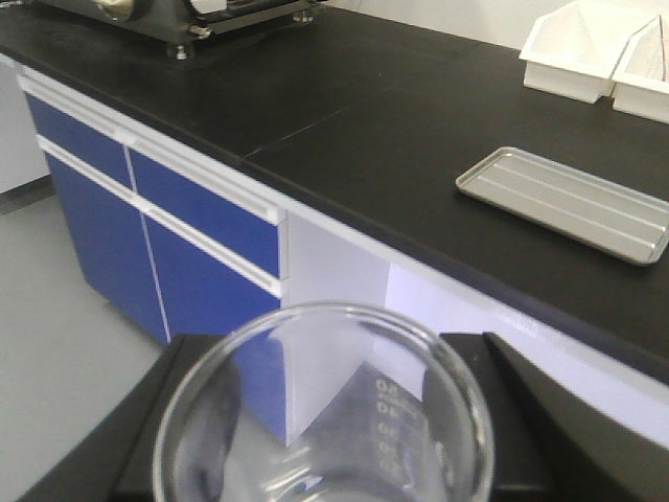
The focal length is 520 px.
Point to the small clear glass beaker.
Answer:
[323,418]

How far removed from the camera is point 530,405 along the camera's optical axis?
3.59 inches

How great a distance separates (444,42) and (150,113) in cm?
68.9

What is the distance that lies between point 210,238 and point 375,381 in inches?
32.78

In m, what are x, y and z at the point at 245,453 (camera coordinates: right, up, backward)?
(-0.019, -0.048, -0.113)

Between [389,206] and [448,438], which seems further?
[389,206]

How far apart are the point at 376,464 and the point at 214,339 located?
0.045 meters

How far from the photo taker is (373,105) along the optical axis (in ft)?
2.882

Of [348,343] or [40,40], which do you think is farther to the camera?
[40,40]

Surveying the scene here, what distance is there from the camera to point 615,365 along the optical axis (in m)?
0.478

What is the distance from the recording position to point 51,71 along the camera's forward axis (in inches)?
38.89

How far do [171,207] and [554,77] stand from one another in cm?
72.1

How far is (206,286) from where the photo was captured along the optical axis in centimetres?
100.4

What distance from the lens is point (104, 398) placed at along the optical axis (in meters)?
1.271

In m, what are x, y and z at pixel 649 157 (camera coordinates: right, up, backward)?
(0.448, 0.109, -0.744)

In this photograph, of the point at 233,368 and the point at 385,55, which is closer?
the point at 233,368

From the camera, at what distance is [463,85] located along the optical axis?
96.0 centimetres

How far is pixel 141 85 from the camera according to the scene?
0.921 meters
